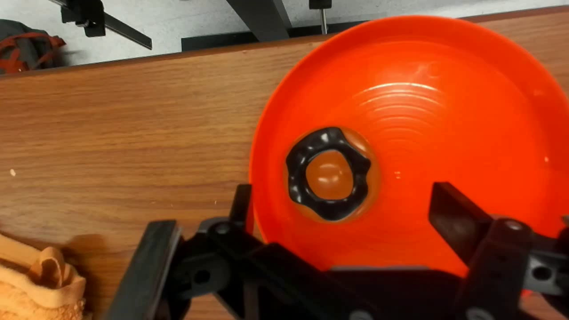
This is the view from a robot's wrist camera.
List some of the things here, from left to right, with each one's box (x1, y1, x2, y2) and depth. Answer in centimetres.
- orange cloth: [0, 235, 86, 320], 23.1 cm
- dark gray backpack: [0, 20, 65, 74], 93.3 cm
- orange plate: [250, 16, 569, 275], 20.4 cm
- toy chocolate donut: [285, 127, 377, 221], 20.5 cm

